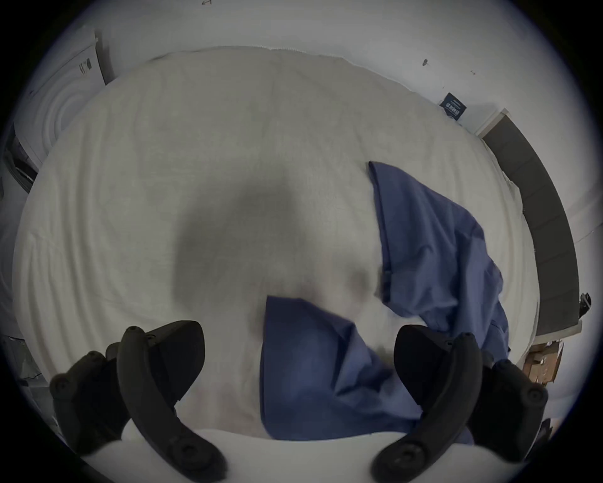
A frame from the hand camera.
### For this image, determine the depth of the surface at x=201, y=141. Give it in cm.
16 centimetres or so.

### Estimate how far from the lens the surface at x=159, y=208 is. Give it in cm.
Roughly 13 centimetres.

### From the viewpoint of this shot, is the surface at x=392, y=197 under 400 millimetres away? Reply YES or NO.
YES

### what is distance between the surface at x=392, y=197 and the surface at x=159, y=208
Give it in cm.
Best guess: 23 centimetres.

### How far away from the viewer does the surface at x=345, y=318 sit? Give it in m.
Approximately 0.13 metres.

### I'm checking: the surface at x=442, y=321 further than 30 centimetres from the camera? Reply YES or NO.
NO

